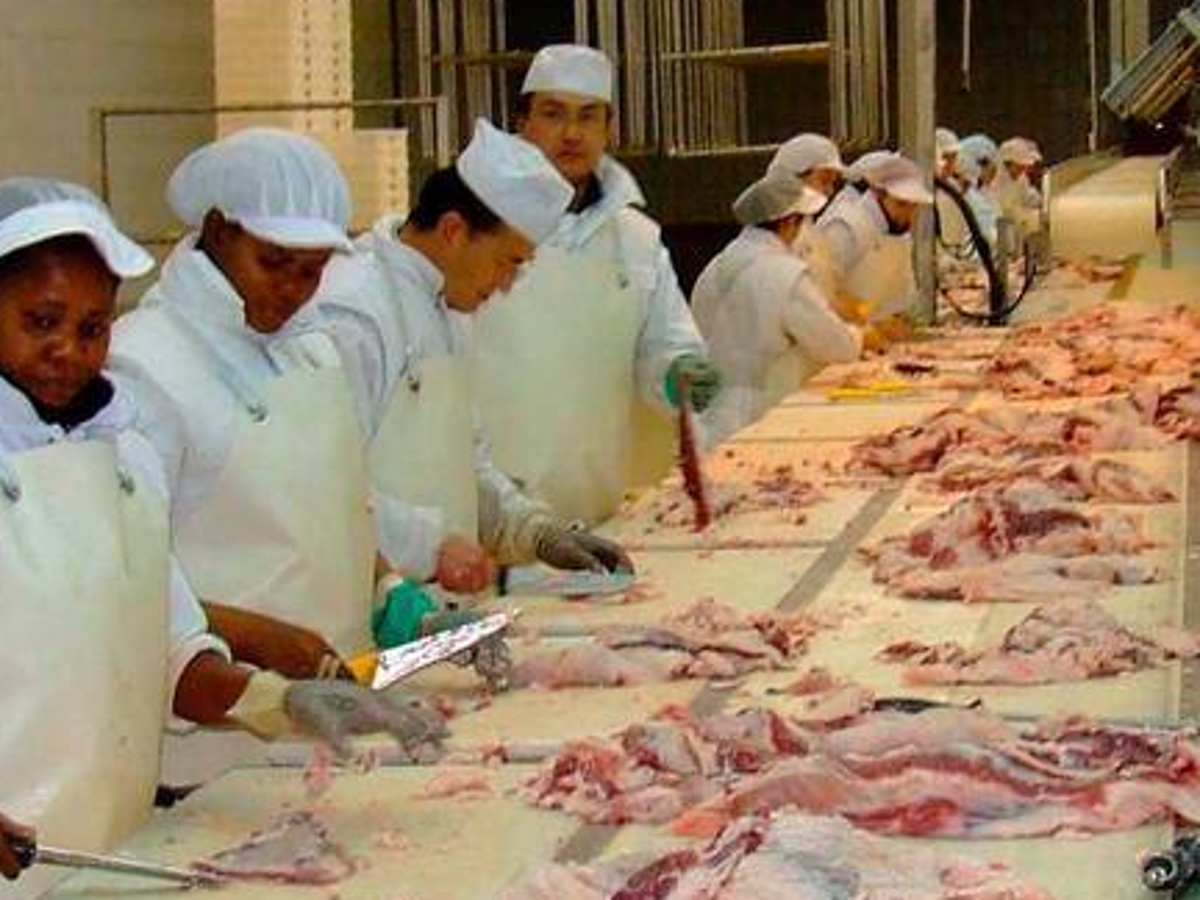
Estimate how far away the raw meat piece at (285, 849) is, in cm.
378.5
